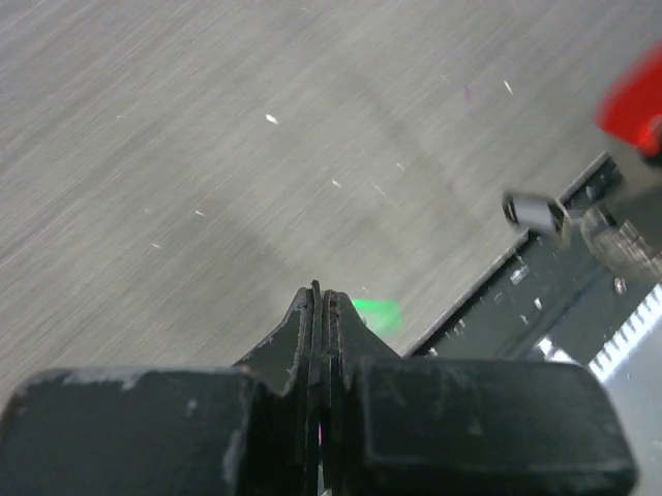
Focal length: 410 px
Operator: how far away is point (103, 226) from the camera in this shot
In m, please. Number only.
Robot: 0.257
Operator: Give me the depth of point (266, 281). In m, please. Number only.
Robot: 0.276
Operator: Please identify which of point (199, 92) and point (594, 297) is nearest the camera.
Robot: point (199, 92)
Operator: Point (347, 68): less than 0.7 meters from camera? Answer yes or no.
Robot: Yes
